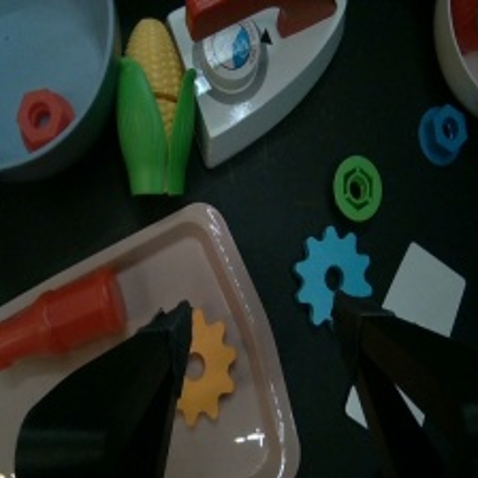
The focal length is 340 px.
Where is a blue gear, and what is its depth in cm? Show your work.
Position in the image: (331, 250)
Edges: (297, 293), (361, 254)
Span in the image = sqrt((361 - 297)^2 + (293 - 254)^2) = 75 px
Real span: about 4.9 cm
Distance = focal length * real span / span in the image = 340 * 4.9 / 75 = 22.2 cm
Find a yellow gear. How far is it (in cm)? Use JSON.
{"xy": [199, 395], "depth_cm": 20.7}
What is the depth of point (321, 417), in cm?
22.1
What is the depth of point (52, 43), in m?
0.218
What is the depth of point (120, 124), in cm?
18.9
